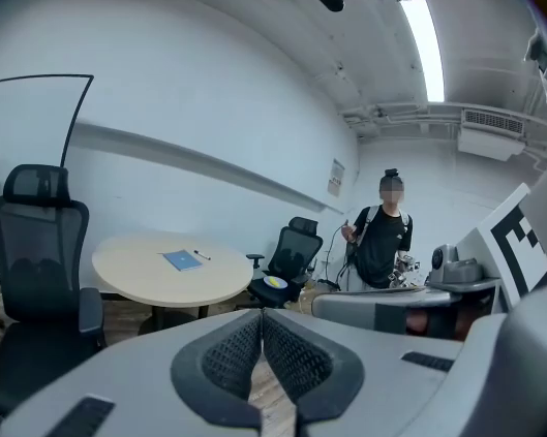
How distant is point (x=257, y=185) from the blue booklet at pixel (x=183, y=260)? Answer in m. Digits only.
1.33
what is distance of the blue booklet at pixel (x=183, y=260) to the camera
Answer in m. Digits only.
0.81
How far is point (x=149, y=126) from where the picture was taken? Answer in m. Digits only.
0.91
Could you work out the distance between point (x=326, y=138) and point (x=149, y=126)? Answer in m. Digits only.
2.48
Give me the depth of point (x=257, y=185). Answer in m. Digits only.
1.91
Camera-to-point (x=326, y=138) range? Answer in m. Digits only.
2.48
